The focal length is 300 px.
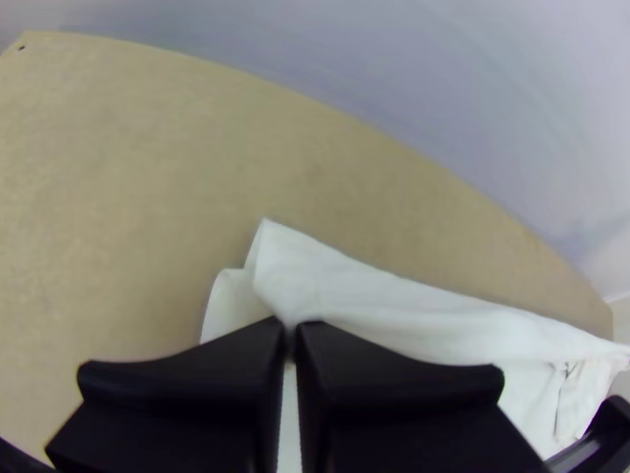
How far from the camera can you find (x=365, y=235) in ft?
0.625

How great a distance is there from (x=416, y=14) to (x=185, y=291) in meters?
0.268

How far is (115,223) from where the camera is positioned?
13.0 cm

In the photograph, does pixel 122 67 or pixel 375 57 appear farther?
pixel 375 57

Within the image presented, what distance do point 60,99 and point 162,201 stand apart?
11.6 centimetres

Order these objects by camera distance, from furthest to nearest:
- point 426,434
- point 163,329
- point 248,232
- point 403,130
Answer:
point 403,130, point 248,232, point 163,329, point 426,434

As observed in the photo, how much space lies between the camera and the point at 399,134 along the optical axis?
322mm

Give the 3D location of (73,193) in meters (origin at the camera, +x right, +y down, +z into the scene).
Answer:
(-0.129, -0.025, 0.124)

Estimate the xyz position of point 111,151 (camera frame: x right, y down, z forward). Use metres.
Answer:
(-0.116, -0.050, 0.140)

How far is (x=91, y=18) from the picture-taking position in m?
0.187

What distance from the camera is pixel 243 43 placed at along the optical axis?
0.241m

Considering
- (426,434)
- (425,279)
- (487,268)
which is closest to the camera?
(426,434)

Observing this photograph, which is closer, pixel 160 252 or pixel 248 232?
pixel 160 252

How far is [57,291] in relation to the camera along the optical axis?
0.106 meters

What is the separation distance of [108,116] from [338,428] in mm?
198

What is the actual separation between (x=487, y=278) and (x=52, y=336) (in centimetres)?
31.0

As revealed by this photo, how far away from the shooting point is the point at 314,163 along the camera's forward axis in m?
0.194

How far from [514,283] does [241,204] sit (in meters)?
0.267

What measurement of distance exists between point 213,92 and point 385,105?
0.184 meters

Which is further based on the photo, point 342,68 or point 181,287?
point 342,68

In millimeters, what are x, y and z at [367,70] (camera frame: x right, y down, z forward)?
(54, -159, 257)

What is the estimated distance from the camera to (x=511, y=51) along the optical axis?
19.6 cm

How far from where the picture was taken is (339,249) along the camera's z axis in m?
0.179
